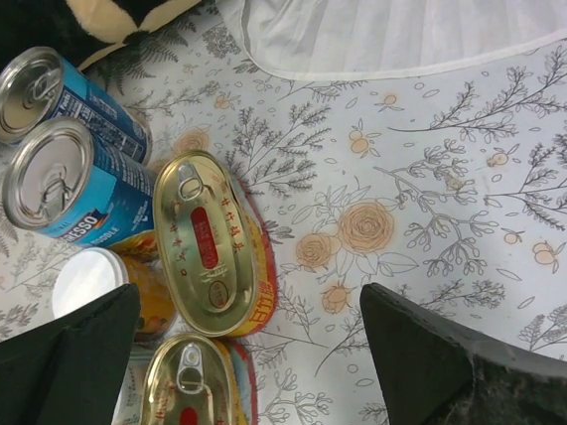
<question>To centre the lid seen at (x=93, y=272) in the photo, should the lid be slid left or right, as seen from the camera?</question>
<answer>right</answer>
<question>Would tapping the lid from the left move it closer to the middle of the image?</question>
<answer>yes</answer>
